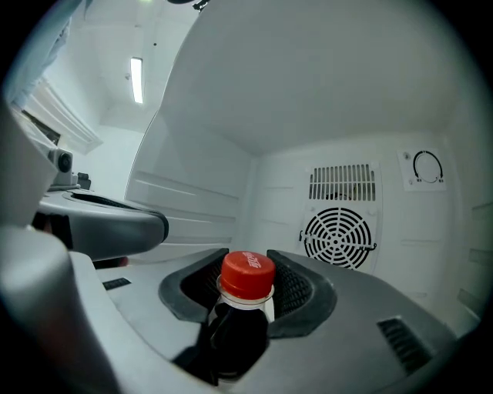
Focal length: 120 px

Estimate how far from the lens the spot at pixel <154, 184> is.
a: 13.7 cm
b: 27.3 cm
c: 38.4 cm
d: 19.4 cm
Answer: a
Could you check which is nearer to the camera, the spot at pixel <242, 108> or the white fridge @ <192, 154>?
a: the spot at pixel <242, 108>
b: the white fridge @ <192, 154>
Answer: a
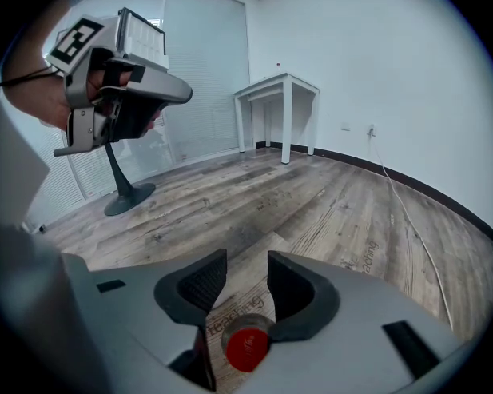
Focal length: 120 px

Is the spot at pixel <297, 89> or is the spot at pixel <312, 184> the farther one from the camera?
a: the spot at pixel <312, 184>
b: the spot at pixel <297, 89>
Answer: b
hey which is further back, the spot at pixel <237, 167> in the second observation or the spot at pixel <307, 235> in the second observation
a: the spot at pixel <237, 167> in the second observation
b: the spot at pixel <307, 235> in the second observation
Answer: a
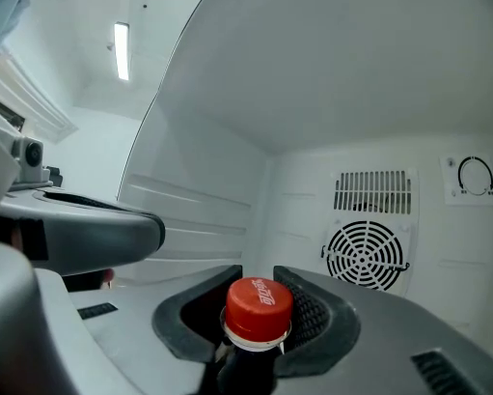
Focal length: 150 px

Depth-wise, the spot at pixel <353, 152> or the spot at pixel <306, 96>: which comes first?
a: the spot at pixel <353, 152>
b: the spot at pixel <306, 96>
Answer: b
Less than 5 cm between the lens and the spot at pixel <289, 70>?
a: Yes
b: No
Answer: b
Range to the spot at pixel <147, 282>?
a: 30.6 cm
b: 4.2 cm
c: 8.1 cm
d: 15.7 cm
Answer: d
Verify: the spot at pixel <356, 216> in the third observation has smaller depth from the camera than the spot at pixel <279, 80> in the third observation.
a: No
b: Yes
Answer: a
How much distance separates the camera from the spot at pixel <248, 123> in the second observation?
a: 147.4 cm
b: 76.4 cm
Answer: a
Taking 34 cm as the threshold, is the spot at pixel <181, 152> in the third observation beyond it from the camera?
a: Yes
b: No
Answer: b
